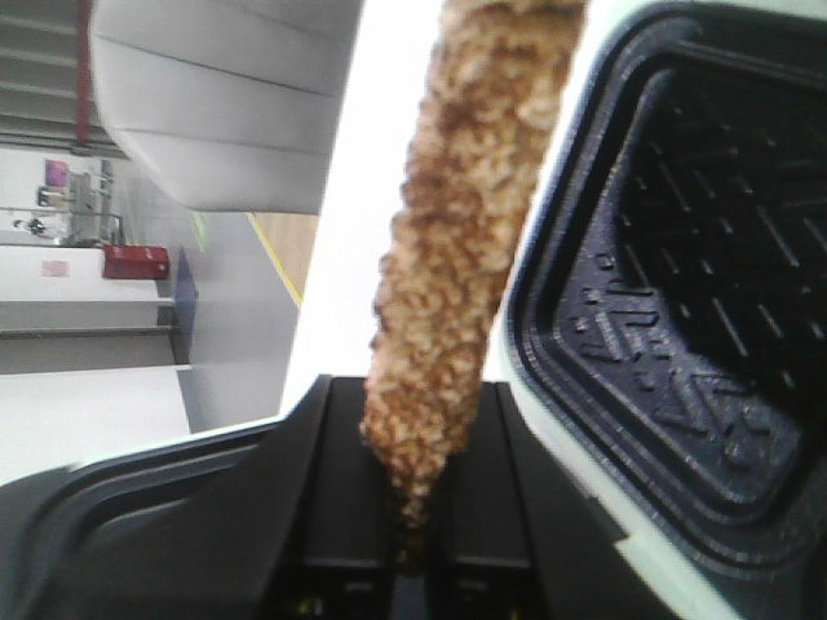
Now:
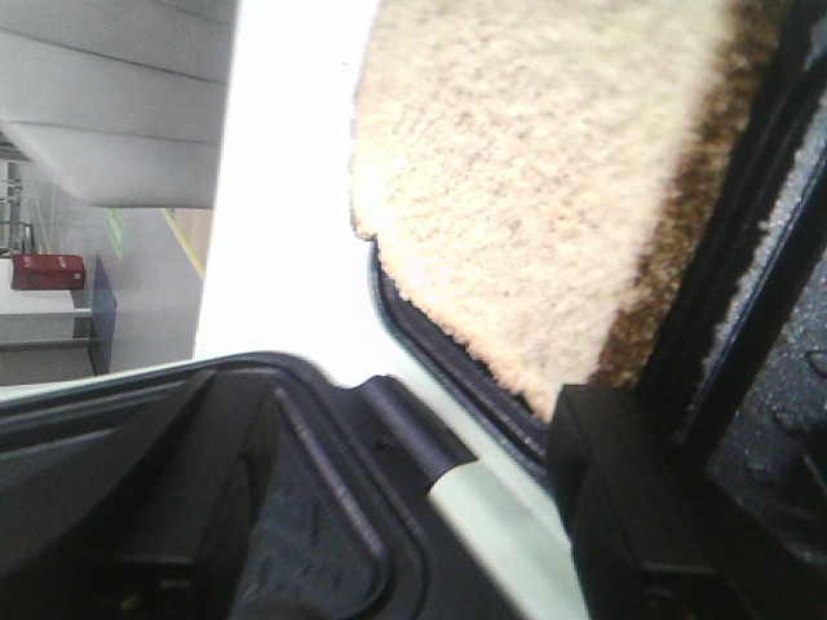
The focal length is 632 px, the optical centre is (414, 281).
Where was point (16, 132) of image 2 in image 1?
[125, 139]
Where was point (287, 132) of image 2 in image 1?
[401, 161]
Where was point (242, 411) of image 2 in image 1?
on the gripper
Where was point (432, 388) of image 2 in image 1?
[579, 453]
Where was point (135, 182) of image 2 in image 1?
[231, 188]
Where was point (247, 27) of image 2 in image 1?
[363, 56]
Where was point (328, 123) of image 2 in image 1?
hidden
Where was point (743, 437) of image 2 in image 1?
out of view
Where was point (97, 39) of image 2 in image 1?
[202, 51]
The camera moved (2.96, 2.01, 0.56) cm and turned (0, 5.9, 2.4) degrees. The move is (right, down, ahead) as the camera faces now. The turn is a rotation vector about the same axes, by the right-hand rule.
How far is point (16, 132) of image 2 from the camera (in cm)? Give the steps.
Match in image 1: (125, 139)
Lens distortion: small
Corrected for the turn = (125, 139) rotated by (0, -5.9, -2.4) degrees = (36, 145)
Shift in x = 36 − 16 = 20 px
Pixels from centre = 36 − 414 = -378 px
Depth = (focal length × move right − pixels from centre × move ahead) / shift = (632 × 2.96 − (-378) × 0.56) / 20 = (1870.72 − (-211.68)) / 20 = 2082.4 / 20 = 104.1 cm
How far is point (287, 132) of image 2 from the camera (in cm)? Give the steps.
Match in image 1: (401, 161)
Lens distortion: small
Corrected for the turn = (401, 161) rotated by (0, -5.9, -2.4) degrees = (330, 162)
Shift in x = 330 − 287 = 43 px
Pixels from centre = 330 − 414 = -84 px
Depth = (focal length × move right − pixels from centre × move ahead) / shift = (632 × 2.96 − (-84) × 0.56) / 43 = (1870.72 − (-47.04)) / 43 = 1917.76 / 43 = 44.6 cm
